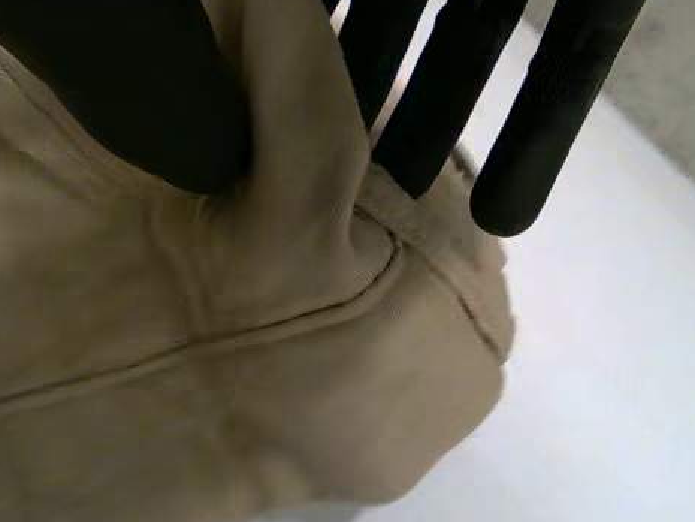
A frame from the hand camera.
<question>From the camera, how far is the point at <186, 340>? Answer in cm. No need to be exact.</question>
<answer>Approximately 12 cm.</answer>
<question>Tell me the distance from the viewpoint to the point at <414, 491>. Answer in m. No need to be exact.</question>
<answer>Depth: 0.16 m.</answer>
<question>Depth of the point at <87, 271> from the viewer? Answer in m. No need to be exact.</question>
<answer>The camera is 0.12 m from the point at <87, 271>.</answer>
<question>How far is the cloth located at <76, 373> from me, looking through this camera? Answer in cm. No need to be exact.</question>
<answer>The depth is 12 cm.</answer>
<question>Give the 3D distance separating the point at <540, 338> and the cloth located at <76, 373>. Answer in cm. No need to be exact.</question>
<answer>roughly 18 cm</answer>
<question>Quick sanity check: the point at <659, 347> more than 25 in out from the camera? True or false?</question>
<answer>False</answer>
